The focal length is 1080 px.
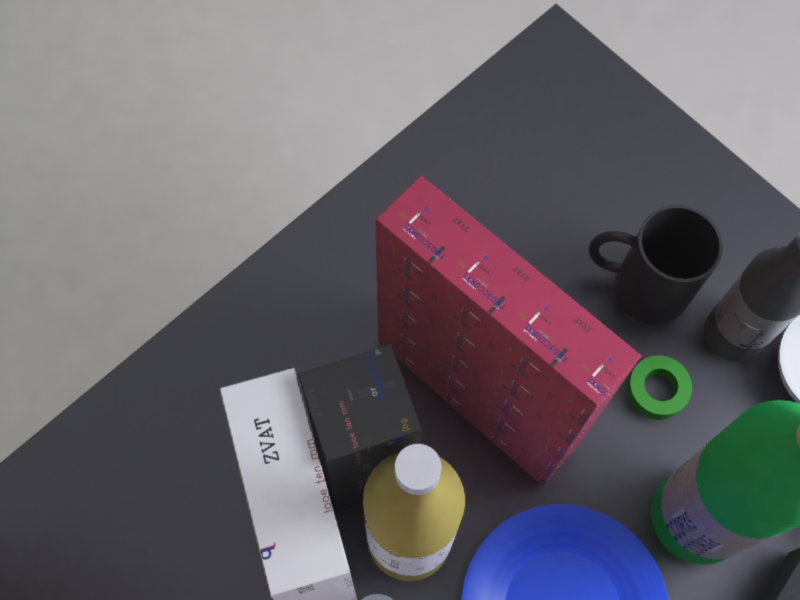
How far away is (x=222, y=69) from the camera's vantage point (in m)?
2.12

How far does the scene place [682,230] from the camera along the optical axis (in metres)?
1.02

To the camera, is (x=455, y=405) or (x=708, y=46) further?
(x=708, y=46)

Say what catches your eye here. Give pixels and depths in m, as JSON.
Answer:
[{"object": "bottle", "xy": [412, 512], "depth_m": 0.757}]

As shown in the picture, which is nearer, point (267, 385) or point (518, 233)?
point (267, 385)

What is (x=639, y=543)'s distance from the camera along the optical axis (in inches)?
37.85

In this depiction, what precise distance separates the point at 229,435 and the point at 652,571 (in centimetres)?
40.2

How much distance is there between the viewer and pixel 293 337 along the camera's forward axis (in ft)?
3.44

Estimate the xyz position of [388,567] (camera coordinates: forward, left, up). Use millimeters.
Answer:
(917, 10, -227)

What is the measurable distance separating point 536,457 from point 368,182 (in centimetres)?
34.2

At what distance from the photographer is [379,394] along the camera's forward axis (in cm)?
80.9

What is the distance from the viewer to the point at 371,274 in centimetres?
107.3

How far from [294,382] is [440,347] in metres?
0.14

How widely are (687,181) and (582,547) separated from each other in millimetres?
395

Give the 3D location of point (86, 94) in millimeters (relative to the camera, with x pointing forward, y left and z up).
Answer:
(2097, 607, 398)

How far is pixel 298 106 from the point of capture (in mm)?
2092

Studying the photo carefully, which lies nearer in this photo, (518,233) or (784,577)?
(784,577)

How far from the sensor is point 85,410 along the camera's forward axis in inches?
40.16
